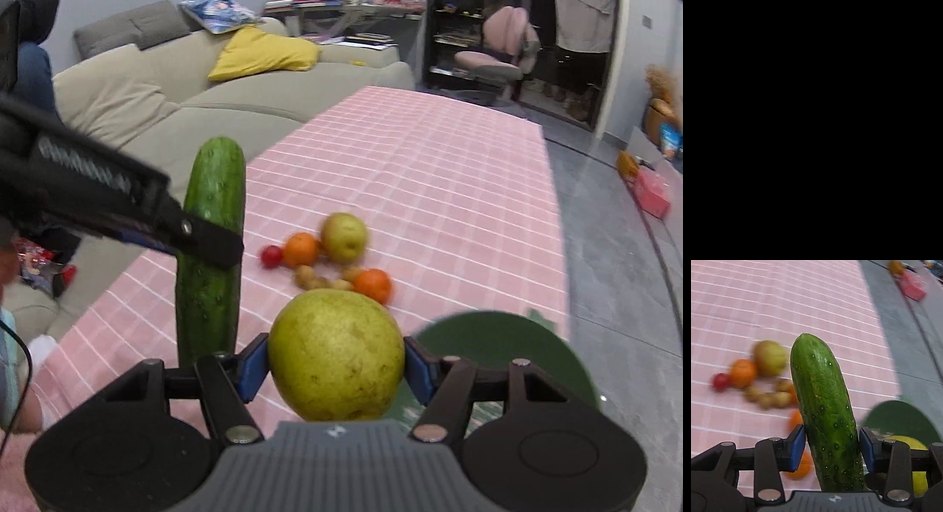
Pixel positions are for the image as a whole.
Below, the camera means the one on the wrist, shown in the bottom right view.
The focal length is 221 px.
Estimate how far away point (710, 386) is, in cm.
31.8
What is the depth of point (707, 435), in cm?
27.6
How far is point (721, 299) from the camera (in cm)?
42.7
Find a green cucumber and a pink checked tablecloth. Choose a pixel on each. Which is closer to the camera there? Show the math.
Green cucumber: pixel (825, 400), depth ≈ 13.3 cm
Pink checked tablecloth: pixel (745, 293), depth ≈ 47.0 cm
Compare the depths: 13.3 < 47.0
Closer: green cucumber
